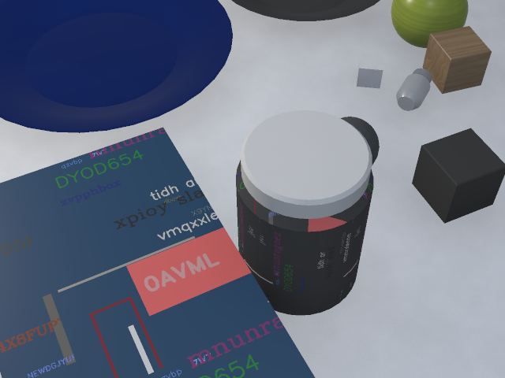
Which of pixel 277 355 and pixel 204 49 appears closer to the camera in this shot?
pixel 277 355

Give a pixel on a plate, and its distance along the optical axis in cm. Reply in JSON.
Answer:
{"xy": [106, 60], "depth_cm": 59.2}

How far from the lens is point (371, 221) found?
47.9 centimetres

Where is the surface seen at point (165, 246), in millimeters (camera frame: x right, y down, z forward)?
(-54, 36, 422)

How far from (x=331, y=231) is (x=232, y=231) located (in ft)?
0.409

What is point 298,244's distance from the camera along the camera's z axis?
0.368 meters

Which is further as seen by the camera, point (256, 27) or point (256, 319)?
point (256, 27)

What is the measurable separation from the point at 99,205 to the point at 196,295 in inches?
3.74

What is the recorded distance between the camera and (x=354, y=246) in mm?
390

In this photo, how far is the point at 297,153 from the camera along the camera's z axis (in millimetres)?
369

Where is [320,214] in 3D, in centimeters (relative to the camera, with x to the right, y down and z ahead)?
(3.5, 1.3, 35.4)

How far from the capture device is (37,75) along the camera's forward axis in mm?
579

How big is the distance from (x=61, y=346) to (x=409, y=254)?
230 millimetres

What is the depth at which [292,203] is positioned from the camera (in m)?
0.348

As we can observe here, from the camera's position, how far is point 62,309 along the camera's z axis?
393 millimetres

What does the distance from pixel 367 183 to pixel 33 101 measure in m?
0.308

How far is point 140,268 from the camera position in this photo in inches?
16.21
